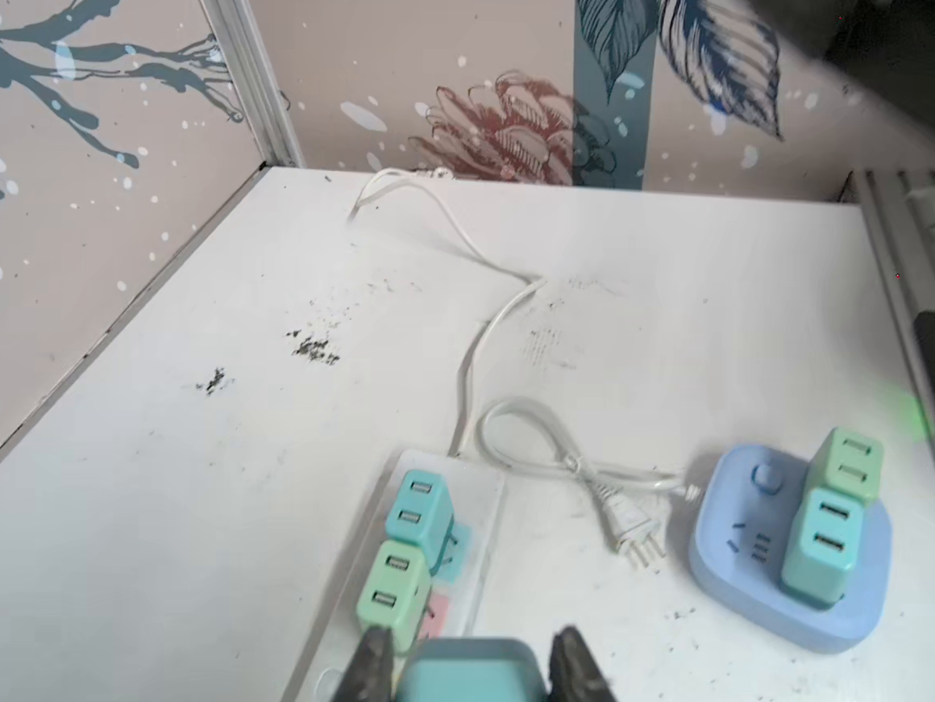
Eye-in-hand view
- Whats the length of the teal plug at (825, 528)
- about 0.053m
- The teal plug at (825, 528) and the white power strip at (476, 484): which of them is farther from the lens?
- the white power strip
